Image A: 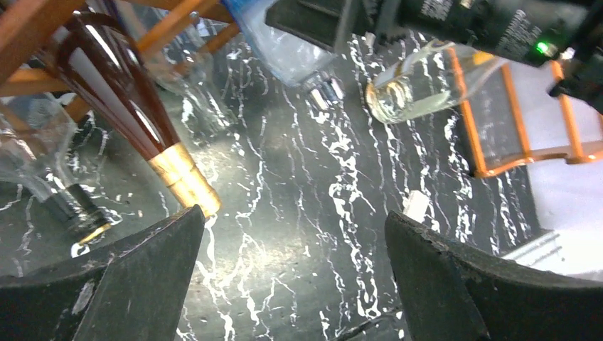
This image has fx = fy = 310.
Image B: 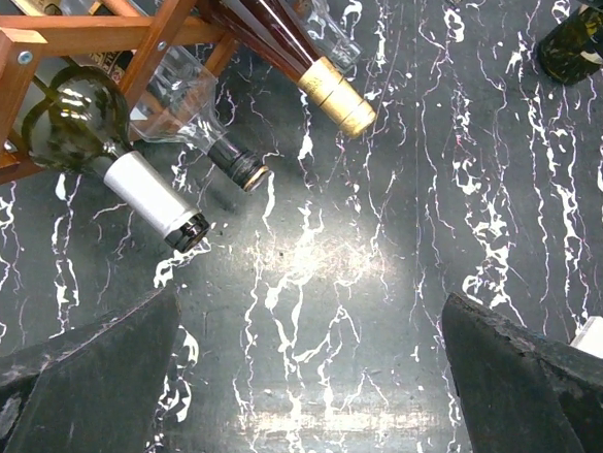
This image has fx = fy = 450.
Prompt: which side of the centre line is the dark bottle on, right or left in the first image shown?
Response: left

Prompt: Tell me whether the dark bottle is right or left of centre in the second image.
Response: right

